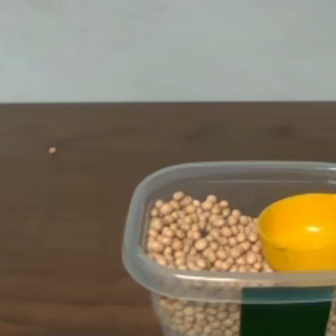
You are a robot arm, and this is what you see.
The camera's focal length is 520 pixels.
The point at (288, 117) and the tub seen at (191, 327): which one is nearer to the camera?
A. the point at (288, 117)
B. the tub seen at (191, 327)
B. the tub seen at (191, 327)
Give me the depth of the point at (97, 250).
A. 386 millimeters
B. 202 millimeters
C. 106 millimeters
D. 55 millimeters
A. 386 millimeters
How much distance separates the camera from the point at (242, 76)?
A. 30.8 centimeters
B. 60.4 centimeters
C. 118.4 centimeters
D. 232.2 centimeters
B. 60.4 centimeters
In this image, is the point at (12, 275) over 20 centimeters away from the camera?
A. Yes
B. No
A. Yes
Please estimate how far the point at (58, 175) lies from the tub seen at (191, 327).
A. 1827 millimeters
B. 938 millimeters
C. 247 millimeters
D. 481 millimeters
C. 247 millimeters
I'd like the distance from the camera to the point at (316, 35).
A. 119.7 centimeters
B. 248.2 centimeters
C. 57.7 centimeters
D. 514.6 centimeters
C. 57.7 centimeters
